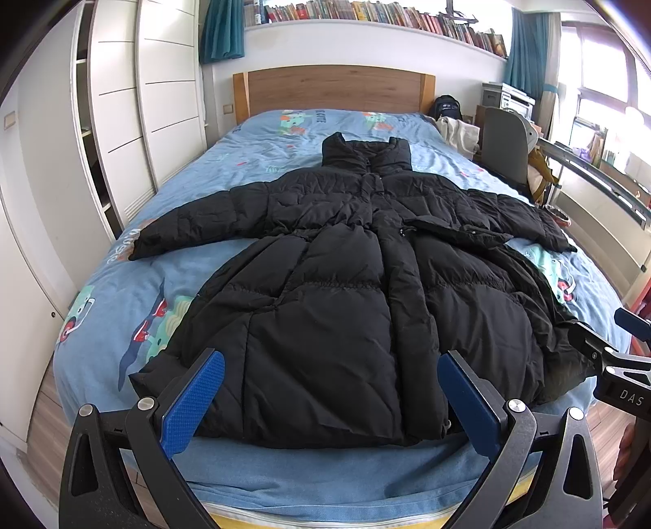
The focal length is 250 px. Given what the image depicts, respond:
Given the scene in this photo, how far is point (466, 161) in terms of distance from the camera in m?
1.03

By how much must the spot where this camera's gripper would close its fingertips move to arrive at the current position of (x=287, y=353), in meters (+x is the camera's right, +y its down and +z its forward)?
(-0.042, 0.040, 0.102)

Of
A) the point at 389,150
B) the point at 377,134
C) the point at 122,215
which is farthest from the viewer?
the point at 377,134

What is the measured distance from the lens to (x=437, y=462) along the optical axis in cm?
21.1

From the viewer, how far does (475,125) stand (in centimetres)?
163.0

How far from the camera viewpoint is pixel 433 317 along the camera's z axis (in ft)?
0.87

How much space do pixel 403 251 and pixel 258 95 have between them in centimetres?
194.0

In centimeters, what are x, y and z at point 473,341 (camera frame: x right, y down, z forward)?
(15.7, 7.1, 23.5)

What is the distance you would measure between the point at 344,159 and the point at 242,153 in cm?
64.4

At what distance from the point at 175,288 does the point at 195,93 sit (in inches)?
69.69

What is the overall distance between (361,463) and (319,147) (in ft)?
3.74

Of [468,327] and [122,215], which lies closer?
[468,327]

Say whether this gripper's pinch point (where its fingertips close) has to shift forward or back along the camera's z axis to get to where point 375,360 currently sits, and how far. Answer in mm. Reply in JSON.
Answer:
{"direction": "forward", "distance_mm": 93}

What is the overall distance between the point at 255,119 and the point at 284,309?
170.0 centimetres

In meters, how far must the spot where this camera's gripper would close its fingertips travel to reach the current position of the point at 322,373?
0.10

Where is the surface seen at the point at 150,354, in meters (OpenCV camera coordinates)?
(-0.270, 0.117, 0.288)

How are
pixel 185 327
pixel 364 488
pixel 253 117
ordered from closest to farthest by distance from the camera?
pixel 364 488 → pixel 185 327 → pixel 253 117

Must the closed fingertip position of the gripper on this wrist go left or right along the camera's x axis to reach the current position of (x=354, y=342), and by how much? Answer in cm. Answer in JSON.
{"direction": "right", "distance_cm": 2.3}

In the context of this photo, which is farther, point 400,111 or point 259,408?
point 400,111

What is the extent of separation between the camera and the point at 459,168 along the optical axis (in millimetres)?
881

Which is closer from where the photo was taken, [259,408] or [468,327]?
[259,408]

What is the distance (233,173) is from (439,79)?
73.30 inches

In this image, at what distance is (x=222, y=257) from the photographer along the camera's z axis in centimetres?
43.8

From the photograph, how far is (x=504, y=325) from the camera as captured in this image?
245mm

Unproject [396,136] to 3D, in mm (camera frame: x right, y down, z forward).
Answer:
(387, -826, 1275)

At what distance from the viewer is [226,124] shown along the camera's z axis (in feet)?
5.63

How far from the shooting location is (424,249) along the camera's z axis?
0.35 m
